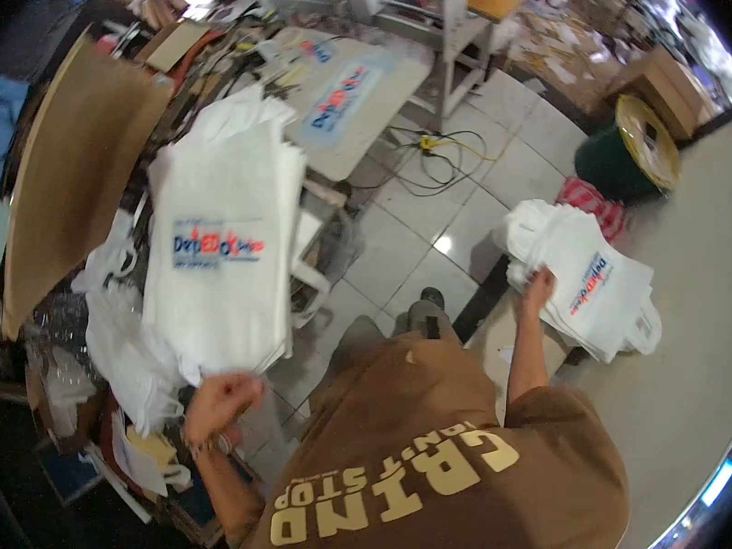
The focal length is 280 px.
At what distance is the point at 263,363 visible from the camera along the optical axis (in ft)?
1.45

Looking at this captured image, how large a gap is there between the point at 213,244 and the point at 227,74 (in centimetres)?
64.8

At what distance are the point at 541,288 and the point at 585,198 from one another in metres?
0.94

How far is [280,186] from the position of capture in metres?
0.41

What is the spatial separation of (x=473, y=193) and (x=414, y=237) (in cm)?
36.4

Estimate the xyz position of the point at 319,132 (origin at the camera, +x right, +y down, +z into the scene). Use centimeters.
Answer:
(-11.1, -33.9, 60.7)

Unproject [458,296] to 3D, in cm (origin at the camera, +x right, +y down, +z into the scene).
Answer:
(42.6, 10.0, 124.4)

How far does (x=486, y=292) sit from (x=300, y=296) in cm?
76.6

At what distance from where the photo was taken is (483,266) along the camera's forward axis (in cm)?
120.4

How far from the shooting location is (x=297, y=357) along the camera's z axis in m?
1.43

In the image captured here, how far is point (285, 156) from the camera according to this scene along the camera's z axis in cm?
40.3

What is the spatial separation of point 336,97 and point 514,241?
62.9 centimetres

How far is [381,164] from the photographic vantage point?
4.209 ft

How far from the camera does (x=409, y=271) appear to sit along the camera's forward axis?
1.30 meters

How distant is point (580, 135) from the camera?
1111mm

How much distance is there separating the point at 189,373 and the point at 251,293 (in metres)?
0.29

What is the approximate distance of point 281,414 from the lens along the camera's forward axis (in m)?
1.40

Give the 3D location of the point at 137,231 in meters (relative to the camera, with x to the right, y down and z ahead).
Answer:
(-0.802, -0.152, 0.742)
